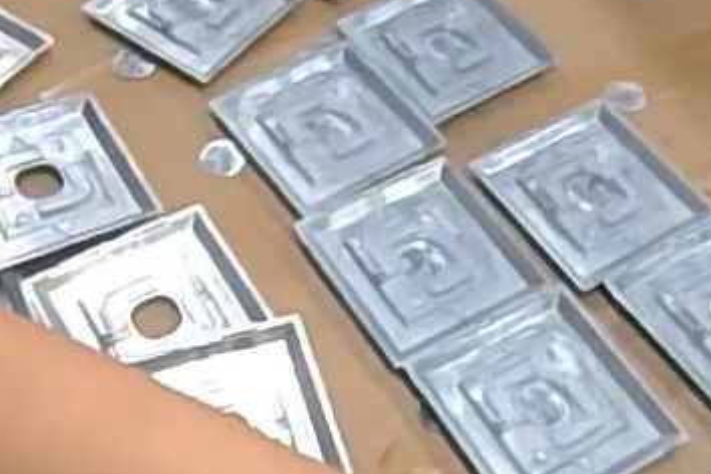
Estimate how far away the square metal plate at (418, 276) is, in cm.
58.0
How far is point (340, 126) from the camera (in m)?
0.629
